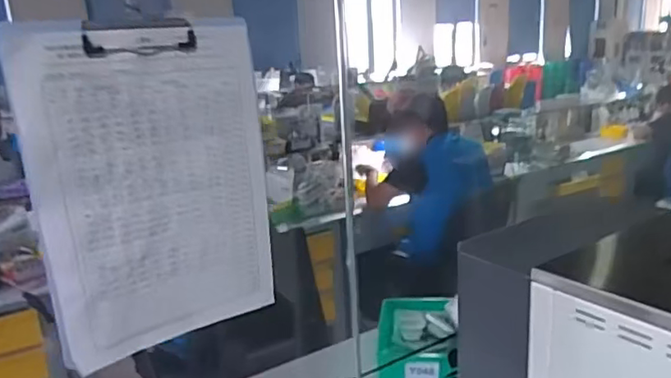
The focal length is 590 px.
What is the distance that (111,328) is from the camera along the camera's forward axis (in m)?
0.56

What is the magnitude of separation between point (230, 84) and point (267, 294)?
0.756 ft

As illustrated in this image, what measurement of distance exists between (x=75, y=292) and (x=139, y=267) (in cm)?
5.8

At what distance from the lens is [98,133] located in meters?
0.53

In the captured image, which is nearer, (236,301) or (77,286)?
(77,286)

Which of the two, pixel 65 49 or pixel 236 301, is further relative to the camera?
pixel 236 301

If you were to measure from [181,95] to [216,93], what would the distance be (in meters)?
0.04

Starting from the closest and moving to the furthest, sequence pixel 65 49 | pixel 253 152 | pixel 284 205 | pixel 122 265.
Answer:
pixel 65 49, pixel 122 265, pixel 253 152, pixel 284 205

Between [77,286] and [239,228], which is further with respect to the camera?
[239,228]

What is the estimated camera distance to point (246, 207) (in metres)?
0.63

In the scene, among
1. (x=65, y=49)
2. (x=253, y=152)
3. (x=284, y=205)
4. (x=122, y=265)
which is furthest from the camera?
(x=284, y=205)

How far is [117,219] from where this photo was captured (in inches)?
21.91

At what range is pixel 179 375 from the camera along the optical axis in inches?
78.57

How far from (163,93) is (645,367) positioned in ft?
1.59

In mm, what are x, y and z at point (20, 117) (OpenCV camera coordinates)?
(-255, -58, 503)

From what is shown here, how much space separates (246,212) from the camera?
0.63 meters

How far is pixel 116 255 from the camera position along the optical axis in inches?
22.03

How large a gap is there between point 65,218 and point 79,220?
11 millimetres

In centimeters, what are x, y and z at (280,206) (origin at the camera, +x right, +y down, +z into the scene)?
(-25.4, 8.4, 279.3)

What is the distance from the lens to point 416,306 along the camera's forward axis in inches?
62.30

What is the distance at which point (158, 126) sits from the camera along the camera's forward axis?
56.4cm

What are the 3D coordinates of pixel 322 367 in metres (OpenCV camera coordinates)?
(-0.027, 0.378, 1.247)

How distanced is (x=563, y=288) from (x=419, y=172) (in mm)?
2450
